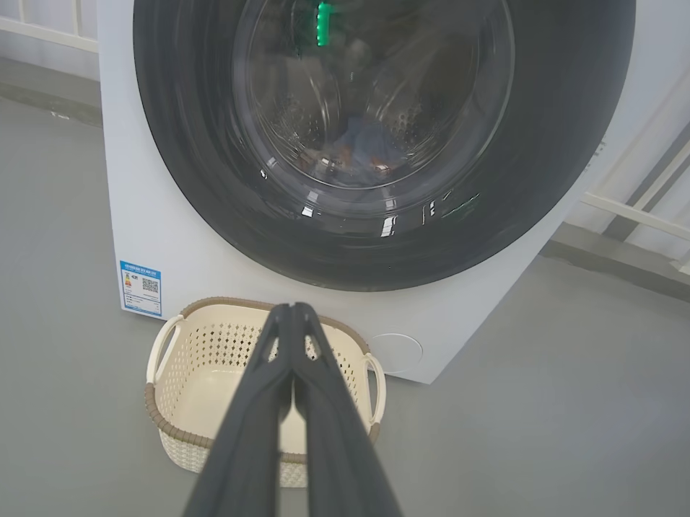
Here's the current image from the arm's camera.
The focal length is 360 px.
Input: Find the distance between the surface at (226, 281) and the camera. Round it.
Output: 53 cm from the camera.
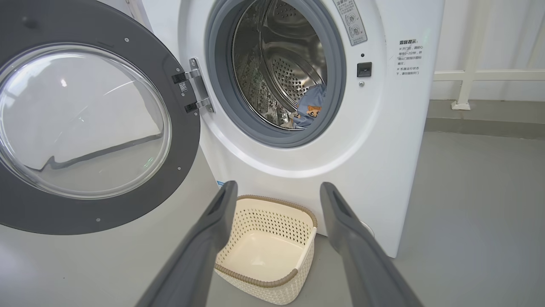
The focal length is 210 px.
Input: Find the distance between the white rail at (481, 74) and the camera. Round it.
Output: 78 cm from the camera.
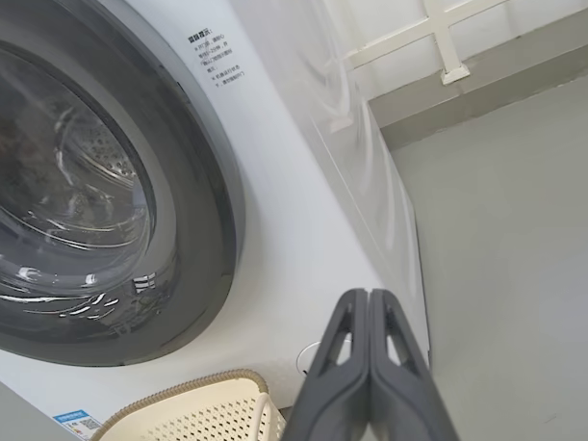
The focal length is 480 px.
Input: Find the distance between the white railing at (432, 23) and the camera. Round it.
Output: 103 cm from the camera.
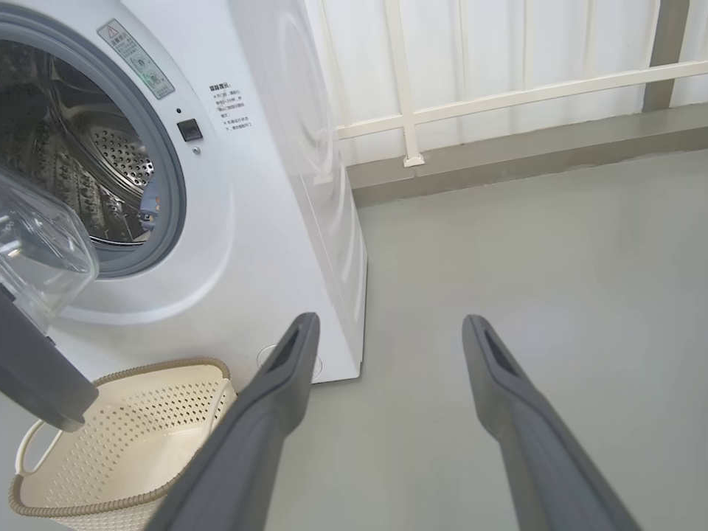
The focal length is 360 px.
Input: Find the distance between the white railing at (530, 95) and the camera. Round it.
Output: 106 cm from the camera.
